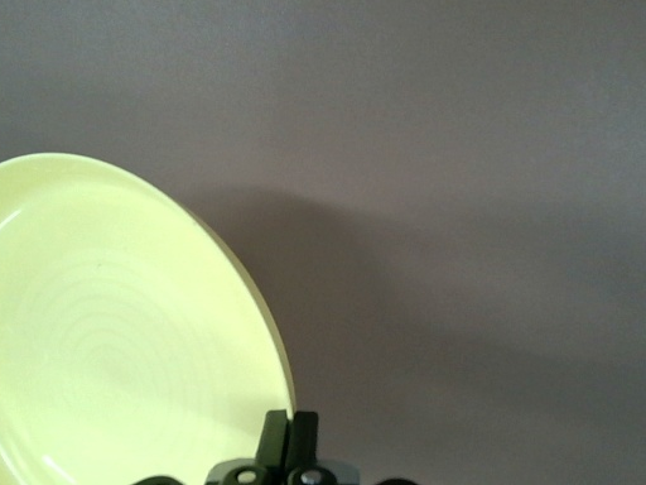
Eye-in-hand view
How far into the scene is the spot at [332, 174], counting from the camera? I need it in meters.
The depth is 0.298 m.
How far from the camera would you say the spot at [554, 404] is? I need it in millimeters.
The depth is 316 mm.
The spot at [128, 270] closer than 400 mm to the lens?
yes
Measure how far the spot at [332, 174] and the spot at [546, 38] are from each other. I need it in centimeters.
Around 13.9 cm.
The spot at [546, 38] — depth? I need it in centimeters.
That's 26.8 cm.
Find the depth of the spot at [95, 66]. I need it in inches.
Roughly 11.7 in.
